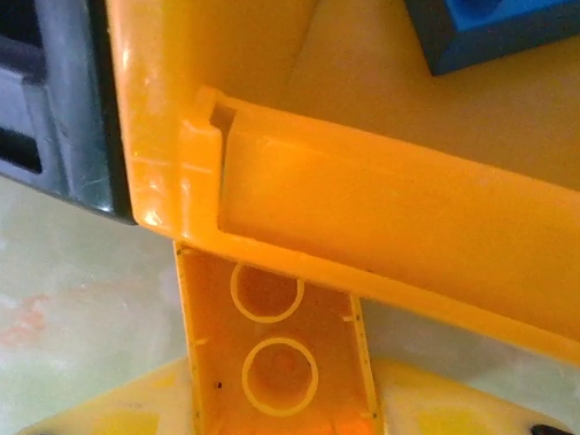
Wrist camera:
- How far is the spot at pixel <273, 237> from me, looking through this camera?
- The depth is 6.8 centimetres.
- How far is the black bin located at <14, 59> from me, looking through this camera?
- The depth is 6.4 centimetres.
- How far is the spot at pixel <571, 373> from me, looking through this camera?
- The depth is 9.5 centimetres.
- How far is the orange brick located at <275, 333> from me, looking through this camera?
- The depth is 8.1 centimetres.
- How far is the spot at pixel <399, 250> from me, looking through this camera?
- The depth is 6.4 centimetres.
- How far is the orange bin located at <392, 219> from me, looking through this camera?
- The depth is 6.1 centimetres.
